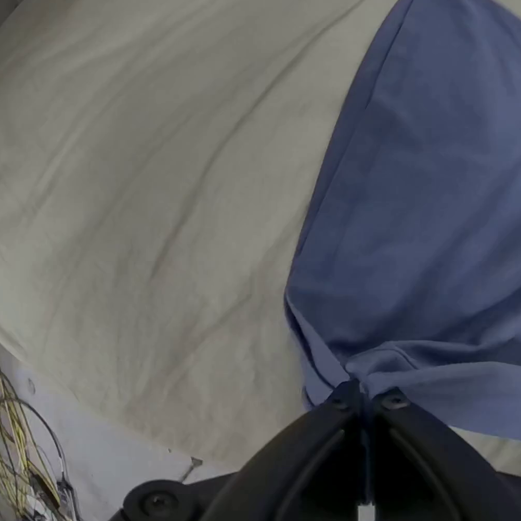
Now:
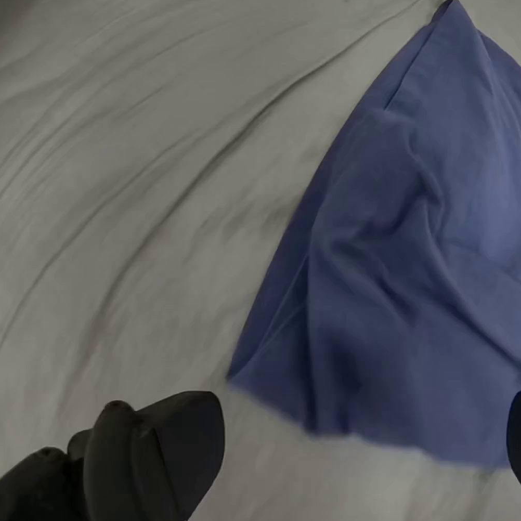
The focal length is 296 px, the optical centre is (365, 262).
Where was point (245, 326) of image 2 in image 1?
[319, 176]
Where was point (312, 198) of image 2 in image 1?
[355, 96]
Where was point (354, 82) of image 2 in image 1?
[369, 26]
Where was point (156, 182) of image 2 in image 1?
[243, 94]
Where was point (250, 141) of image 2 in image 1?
[306, 66]
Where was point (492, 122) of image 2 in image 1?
[479, 45]
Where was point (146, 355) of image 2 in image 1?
[243, 204]
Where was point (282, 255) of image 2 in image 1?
[340, 130]
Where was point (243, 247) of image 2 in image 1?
[313, 126]
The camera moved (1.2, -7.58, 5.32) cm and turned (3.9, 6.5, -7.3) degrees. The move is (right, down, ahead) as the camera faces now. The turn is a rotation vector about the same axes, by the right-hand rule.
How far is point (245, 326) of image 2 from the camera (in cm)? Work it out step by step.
In image 1: (319, 176)
Lens distortion: too large to triangulate
Depth: about 12.6 cm
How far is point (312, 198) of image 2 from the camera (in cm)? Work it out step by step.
In image 1: (355, 96)
Lens distortion: too large to triangulate
Depth: about 14.5 cm
